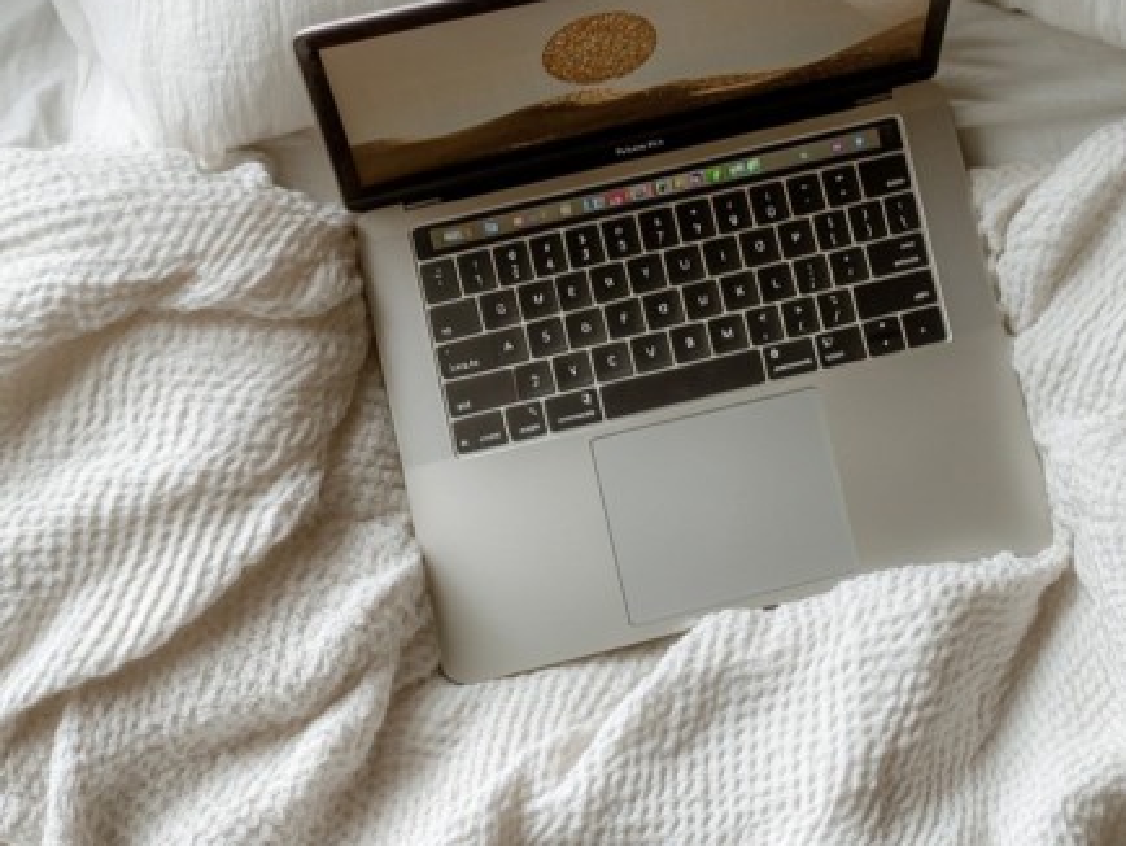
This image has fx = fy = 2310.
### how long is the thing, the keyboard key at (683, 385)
About 0.09 metres.

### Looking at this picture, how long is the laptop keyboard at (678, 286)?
About 0.27 metres.

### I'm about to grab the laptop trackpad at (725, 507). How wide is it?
About 0.12 metres.

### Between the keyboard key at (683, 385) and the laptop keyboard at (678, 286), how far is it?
About 0.05 metres.

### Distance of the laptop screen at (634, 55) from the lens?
About 1.16 metres.

